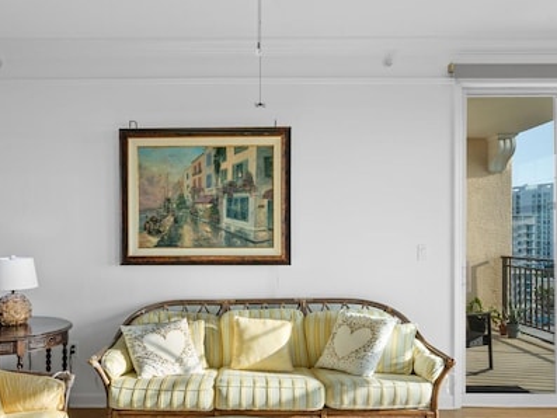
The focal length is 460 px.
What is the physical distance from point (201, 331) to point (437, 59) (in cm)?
281

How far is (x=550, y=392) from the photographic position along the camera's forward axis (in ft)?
12.7

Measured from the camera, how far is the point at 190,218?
142 inches

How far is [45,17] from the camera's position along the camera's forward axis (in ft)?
10.4

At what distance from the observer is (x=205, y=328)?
325 cm

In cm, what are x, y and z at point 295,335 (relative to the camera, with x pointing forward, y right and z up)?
(331, 12, -94)

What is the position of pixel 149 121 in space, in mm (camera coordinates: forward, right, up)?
(3654, -1050, 700)

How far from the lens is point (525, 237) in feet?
13.0

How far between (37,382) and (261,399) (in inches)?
50.2

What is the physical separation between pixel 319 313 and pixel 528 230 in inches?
75.6

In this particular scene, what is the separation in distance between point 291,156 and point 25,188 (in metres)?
2.15

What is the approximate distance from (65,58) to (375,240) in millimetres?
2879

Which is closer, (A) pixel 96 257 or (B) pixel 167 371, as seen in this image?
(B) pixel 167 371

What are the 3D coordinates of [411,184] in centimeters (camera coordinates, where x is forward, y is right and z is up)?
(379, 105, 18)

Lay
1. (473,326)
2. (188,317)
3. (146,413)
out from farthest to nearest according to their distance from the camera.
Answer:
(473,326), (188,317), (146,413)

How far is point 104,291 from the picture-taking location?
11.6 ft

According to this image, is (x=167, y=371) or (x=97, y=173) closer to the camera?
(x=167, y=371)

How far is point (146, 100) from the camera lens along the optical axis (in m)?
3.66

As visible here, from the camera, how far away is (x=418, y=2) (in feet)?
10.5

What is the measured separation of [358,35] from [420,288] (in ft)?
6.63

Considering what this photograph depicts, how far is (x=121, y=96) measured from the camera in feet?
11.9

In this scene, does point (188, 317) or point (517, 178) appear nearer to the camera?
point (188, 317)

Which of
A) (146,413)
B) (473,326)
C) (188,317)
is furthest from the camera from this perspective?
(473,326)
